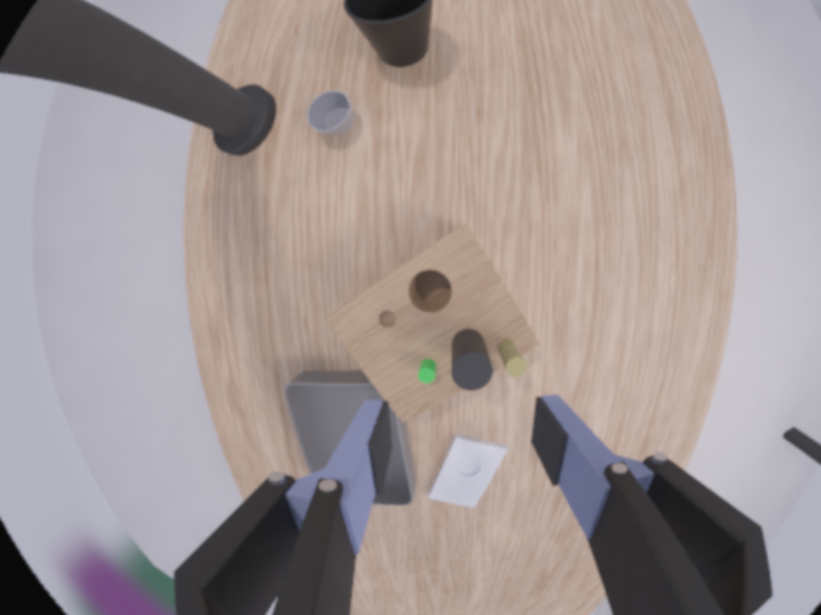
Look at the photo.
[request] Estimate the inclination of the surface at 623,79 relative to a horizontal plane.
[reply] 0°
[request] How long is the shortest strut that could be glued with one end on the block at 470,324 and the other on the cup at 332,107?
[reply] 0.15 metres
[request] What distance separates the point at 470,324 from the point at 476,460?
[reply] 0.19 metres
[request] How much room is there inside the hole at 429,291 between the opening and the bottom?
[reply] 0.04 metres
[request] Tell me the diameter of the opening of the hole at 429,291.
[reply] 0.03 metres
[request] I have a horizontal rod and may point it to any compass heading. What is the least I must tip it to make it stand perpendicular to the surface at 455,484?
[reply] 90°
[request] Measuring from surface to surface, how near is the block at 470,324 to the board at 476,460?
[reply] 0.07 metres
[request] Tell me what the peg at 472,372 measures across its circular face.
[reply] 0.03 metres
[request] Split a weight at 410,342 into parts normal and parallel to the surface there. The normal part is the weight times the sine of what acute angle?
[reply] 90°
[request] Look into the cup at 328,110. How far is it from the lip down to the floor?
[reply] 0.03 metres
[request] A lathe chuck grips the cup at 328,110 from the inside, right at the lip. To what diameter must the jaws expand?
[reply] 0.04 metres
